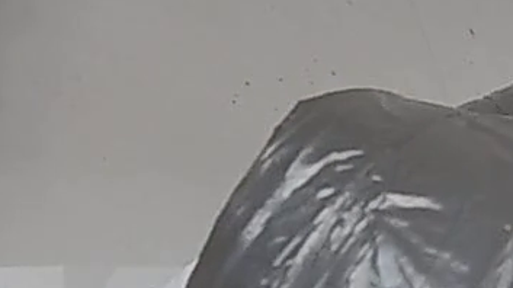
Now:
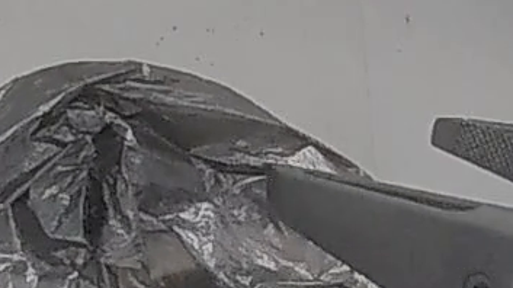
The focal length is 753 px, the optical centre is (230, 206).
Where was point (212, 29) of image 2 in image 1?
[285, 77]
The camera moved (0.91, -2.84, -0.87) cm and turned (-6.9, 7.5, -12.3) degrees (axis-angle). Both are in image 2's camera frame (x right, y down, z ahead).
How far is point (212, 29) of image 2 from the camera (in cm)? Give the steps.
Same point in image 1: (285, 77)
Lens distortion: small
Corrected for the turn = (285, 77) rotated by (6.9, -7.5, 12.3) degrees = (224, -13)
Shift in y = -13 - 29 = -42 px
Pixels from centre = -13 - 206 = -219 px
Depth = (focal length × move down - pixels from centre × move ahead) / shift = (753 × (-2.84) - (-219) × (-0.87)) / (-42) = (-2138.52 - 190.53) / (-42) = -2329.05 / (-42) = 55.5 cm
